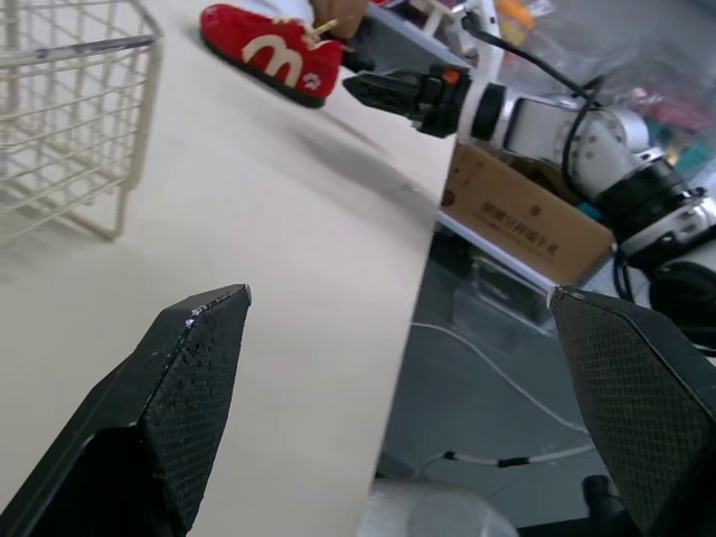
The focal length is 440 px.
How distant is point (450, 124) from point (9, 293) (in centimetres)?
35.4

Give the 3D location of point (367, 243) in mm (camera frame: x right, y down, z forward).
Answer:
(6, -17, 338)

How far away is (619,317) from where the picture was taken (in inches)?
3.00

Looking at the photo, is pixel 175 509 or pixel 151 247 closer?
pixel 175 509

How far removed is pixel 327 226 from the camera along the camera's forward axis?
32.8 cm

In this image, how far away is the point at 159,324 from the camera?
73 millimetres

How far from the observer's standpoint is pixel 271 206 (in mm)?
313

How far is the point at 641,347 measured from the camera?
7.0 centimetres

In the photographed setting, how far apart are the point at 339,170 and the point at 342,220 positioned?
2.96 inches

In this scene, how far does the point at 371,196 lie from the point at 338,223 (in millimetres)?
67

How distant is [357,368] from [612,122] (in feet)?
0.971

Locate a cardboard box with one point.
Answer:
(525, 214)

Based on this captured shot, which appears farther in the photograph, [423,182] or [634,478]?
[423,182]

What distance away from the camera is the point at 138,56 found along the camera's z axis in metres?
0.187

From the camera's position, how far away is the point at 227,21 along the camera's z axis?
0.445 metres

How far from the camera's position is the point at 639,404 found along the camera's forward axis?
7.0 centimetres

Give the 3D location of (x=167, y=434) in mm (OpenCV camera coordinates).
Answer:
(-28, 24, 63)

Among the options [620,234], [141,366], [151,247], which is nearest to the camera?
[141,366]
